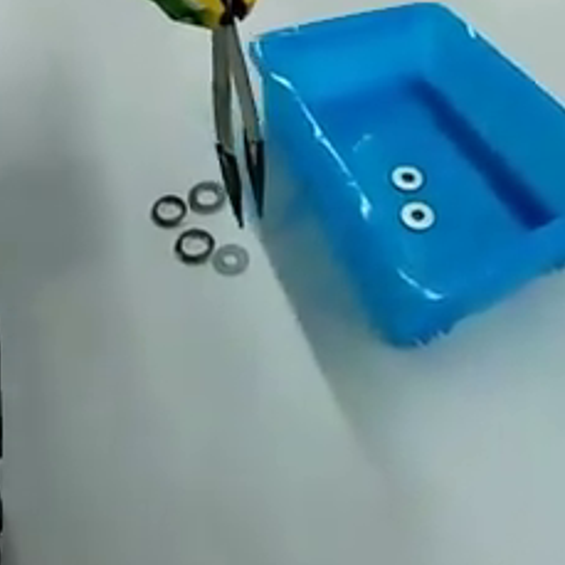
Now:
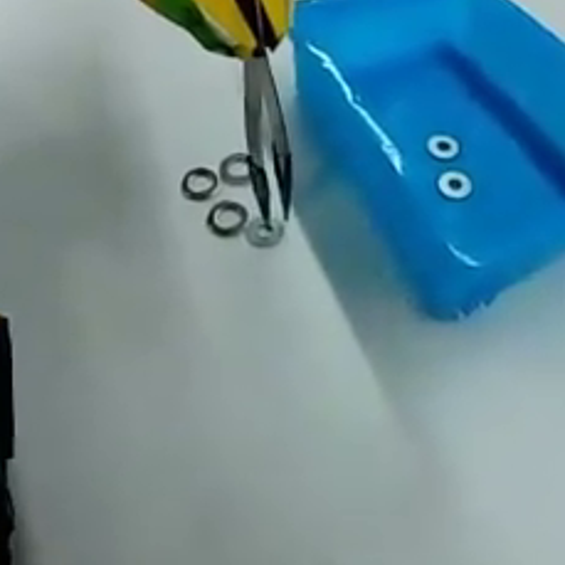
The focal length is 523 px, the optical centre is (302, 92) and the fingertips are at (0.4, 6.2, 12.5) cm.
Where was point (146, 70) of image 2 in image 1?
[120, 97]
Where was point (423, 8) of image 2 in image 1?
[391, 41]
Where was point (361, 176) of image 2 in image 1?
[325, 207]
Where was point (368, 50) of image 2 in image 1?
[336, 82]
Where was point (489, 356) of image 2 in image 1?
[451, 383]
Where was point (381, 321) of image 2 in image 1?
[342, 349]
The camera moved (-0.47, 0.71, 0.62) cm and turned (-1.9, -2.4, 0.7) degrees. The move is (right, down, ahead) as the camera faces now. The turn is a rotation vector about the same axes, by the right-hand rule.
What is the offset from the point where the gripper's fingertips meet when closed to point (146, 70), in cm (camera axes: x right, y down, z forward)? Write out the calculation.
Same point in image 1: (120, 97)
Lens distortion: too large to triangulate
Depth ≈ 31.2 cm
Right of the camera ≈ -9.6 cm
Down from the camera ≈ -1.4 cm
From the fingertips = (right, down, depth) - fingertips = (-9.6, -1.4, 31.2) - (0.4, 6.2, 12.5) = (-10.0, -7.6, 18.7) cm
Between the fingers? no
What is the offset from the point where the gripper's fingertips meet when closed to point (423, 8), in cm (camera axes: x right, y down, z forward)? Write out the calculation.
Same point in image 1: (391, 41)
Lens distortion: small
Without the rotation = (391, 41) rotated by (1.9, 2.4, -0.7) degrees = (413, 22)
Disparity in y = 22 - 8 = 14 px
Pixels from centre = 22 - 92 = -70 px
Depth = (focal length * move down - pixels from centre * move ahead) / disparity = (523 * 0.71 - (-70) * 0.62) / 14 = (371.33 - (-43.4)) / 14 = 414.73 / 14 = 29.6 cm
Right of the camera ≈ 7.0 cm
Down from the camera ≈ -4.9 cm
From the fingertips = (right, down, depth) - fingertips = (7.0, -4.9, 29.6) - (0.4, 6.2, 12.5) = (6.6, -11.1, 17.1) cm
Between the fingers? no
